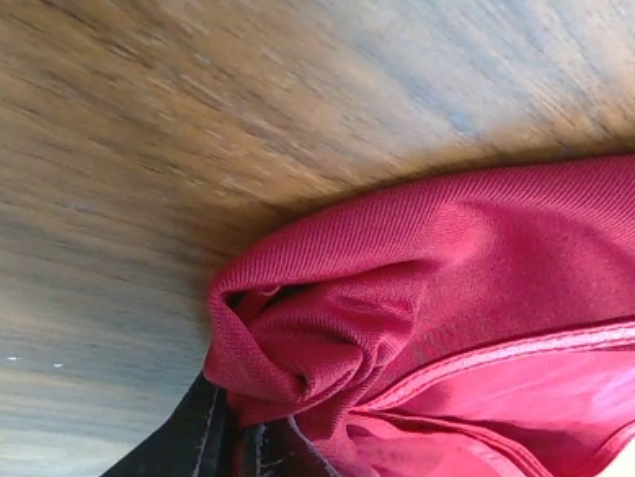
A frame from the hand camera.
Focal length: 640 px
Euclidean distance the surface at [302, 100] to the surface at [18, 358] = 8.7 cm
the surface at [382, 419] camera depth = 17.9 cm
depth to the surface at [433, 49] = 7.9 cm
dist the surface at [230, 48] to the surface at [301, 378] = 6.6 cm
camera range gap the surface at [301, 378] over the surface at [302, 100] = 3.6 cm
the surface at [46, 226] camera range = 9.3 cm
